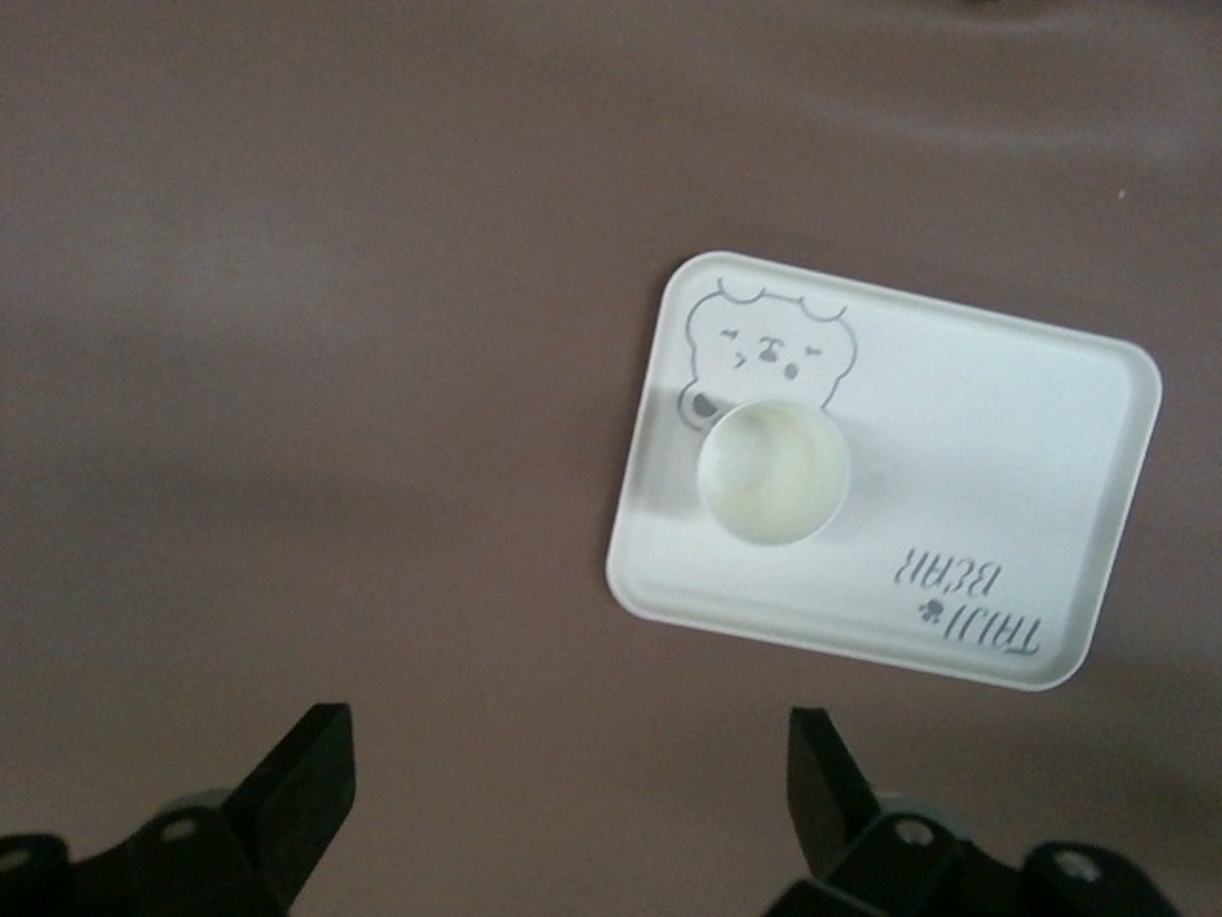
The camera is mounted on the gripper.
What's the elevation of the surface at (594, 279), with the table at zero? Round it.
0.00 m

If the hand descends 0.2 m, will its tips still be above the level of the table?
Yes

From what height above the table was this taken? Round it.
0.44 m

